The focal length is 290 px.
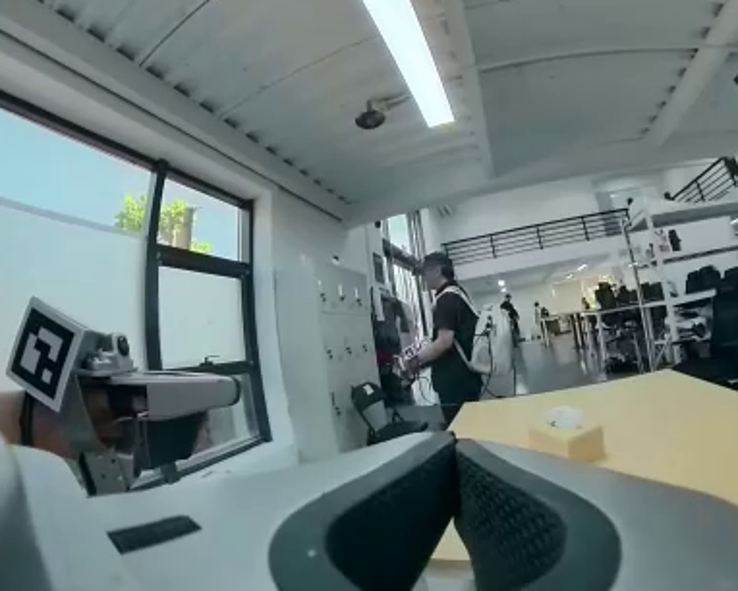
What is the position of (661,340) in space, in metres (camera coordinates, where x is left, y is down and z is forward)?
(-2.554, 0.426, 1.732)

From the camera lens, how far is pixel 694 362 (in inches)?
50.91

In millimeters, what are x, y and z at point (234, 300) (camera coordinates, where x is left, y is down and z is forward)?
(1133, 39, 2516)

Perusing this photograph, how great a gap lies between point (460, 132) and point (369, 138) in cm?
79.1

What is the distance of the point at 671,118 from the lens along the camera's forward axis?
1.461 metres

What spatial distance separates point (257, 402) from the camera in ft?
8.051

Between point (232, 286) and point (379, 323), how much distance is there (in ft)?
5.511

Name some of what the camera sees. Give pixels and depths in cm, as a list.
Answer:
- table (719, 450): 27.0 cm
- box (568, 435): 49.7 cm

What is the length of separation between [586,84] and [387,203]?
233.3 cm

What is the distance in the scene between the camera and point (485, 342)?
5.135 ft

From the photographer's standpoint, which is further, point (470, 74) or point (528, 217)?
point (528, 217)

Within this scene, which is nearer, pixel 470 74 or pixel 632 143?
pixel 470 74

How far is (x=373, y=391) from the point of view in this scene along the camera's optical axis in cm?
234.3

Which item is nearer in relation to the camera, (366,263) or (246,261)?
(246,261)

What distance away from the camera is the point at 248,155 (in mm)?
2305

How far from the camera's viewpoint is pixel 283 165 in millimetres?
2663

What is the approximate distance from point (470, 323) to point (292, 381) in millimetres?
1476

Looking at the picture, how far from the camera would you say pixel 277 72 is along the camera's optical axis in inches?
65.01
